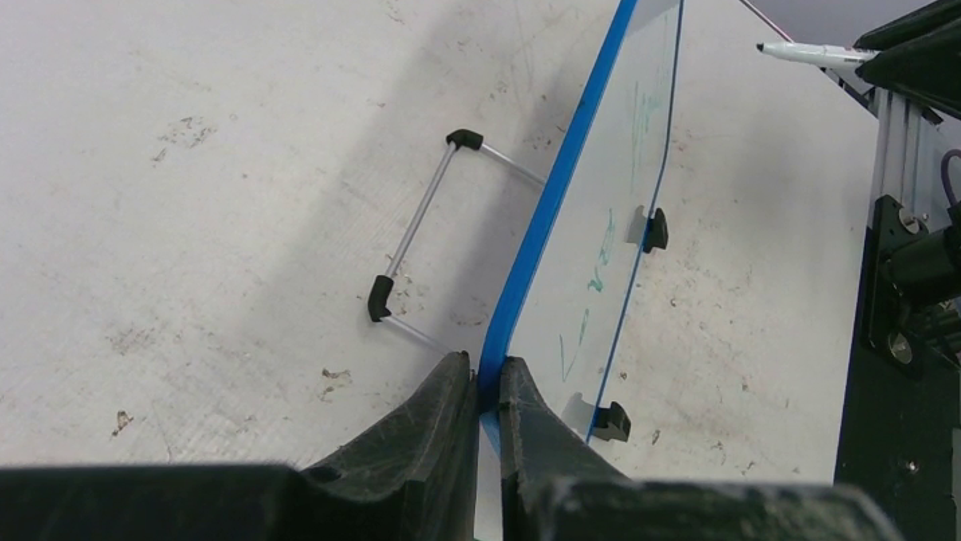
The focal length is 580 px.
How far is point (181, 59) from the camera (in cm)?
33.5
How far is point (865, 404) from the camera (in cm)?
47.9
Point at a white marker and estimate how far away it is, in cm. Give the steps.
Location: (835, 58)
Edge pixels: (757, 49), (867, 61)
Apparent span = sqrt((867 - 757)^2 + (61 - 49)^2) = 111 px
Physical span: about 5.3 cm
Depth = focal length * physical span / apparent span = 580 * 5.3 / 111 = 27.7 cm
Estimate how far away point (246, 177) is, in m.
0.33
